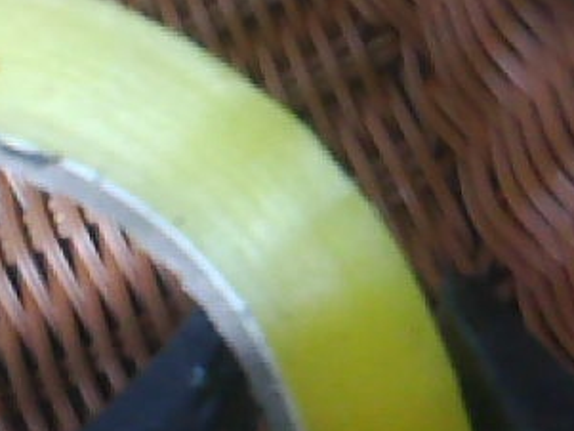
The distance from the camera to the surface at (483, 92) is 6in.
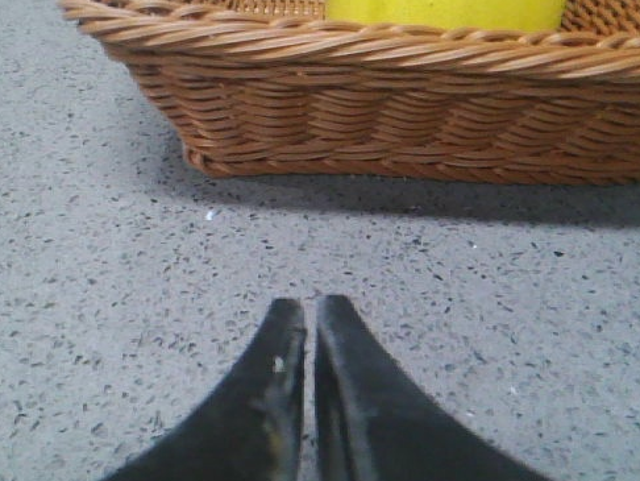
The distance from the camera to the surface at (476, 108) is 8in.
